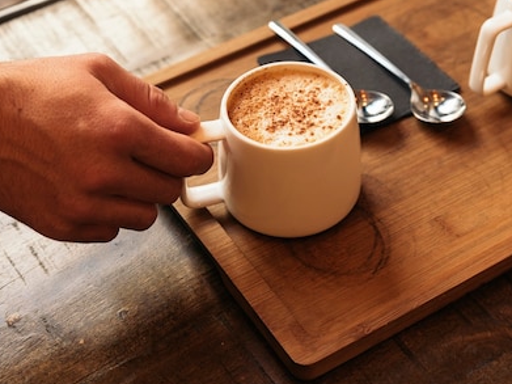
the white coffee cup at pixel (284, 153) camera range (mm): 865
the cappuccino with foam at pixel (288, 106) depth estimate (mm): 915
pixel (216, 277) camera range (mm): 925
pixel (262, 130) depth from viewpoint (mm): 896
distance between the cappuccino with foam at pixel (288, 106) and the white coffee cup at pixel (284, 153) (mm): 59
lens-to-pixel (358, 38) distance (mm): 1061
